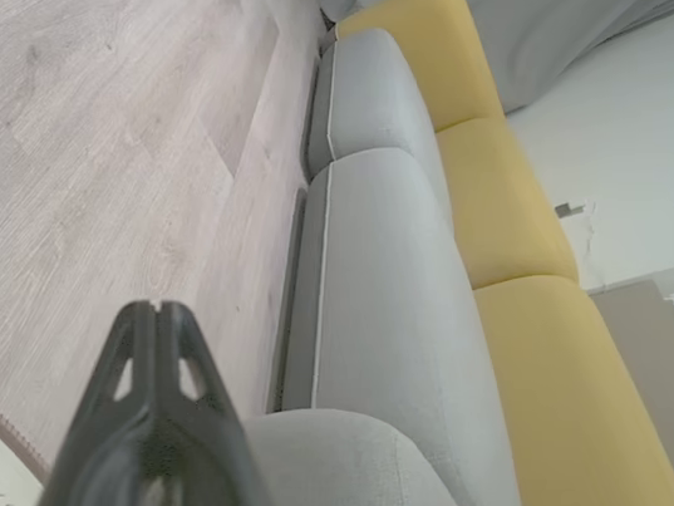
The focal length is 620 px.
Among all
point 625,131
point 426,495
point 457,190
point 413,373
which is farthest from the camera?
point 625,131

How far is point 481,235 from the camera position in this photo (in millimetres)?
2412

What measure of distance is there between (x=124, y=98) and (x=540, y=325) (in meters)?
1.423

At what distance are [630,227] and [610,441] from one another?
4.365 feet

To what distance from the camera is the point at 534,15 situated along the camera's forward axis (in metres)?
3.714

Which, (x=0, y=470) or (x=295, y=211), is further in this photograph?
(x=295, y=211)

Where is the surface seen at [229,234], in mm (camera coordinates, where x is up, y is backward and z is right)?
(43, -1343, -235)

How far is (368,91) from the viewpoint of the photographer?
7.498 ft

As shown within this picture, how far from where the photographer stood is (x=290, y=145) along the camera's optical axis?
2.062 metres

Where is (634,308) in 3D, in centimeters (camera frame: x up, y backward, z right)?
(-18.1, -233.5, 95.7)

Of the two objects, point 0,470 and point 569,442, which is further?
point 569,442

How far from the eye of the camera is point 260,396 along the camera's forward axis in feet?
4.048

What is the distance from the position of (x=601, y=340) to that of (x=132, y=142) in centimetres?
145.1

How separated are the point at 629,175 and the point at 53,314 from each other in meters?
2.796

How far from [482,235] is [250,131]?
3.463ft

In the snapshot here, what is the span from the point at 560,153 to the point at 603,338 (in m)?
1.584

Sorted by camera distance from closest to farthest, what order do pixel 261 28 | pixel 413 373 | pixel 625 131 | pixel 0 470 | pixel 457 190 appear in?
1. pixel 0 470
2. pixel 413 373
3. pixel 261 28
4. pixel 457 190
5. pixel 625 131

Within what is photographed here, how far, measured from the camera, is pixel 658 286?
2404mm

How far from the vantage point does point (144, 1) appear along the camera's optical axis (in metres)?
1.293

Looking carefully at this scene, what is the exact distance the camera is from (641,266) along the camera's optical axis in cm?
253.9

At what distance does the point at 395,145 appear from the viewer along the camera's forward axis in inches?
78.71

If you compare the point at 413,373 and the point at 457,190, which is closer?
the point at 413,373

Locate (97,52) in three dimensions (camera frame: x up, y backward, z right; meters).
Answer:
(0.357, -1.011, -0.413)
